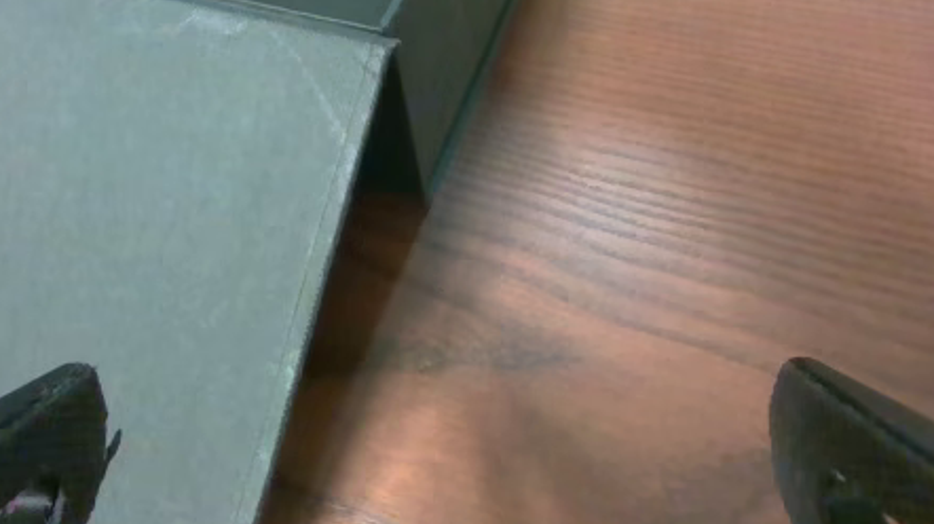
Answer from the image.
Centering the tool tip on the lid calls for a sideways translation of 8.8 centimetres to the left.
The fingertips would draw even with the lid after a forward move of 7.8 centimetres.
